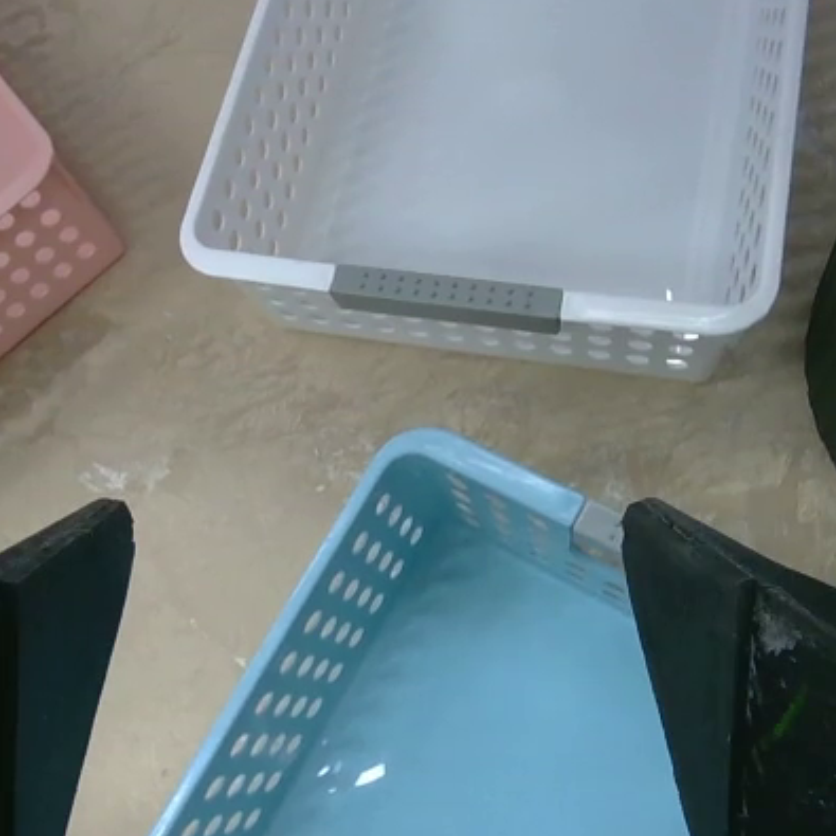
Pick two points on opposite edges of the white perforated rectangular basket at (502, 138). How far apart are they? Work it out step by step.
Actual span ≈ 20.7 cm
Edges: (229, 91), (791, 149)
Span in the image = √((791 - 229)² + (149 - 91)²) = 565 px
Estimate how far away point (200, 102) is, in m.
0.440
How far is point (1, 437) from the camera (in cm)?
40.1
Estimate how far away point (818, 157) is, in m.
0.354
